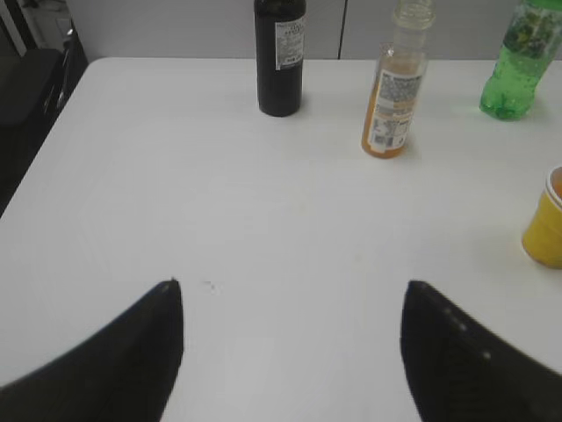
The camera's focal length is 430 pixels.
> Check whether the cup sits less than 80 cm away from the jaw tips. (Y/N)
Y.
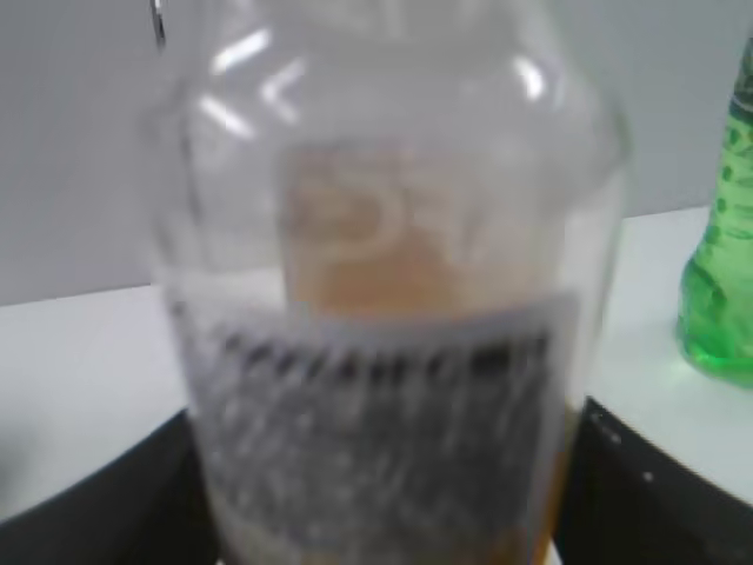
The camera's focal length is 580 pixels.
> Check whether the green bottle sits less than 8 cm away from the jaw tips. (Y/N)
N.
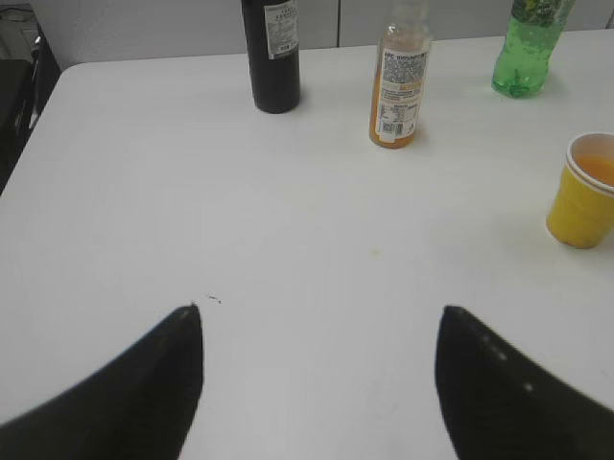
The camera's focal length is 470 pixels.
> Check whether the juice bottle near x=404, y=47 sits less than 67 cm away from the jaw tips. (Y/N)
Y.
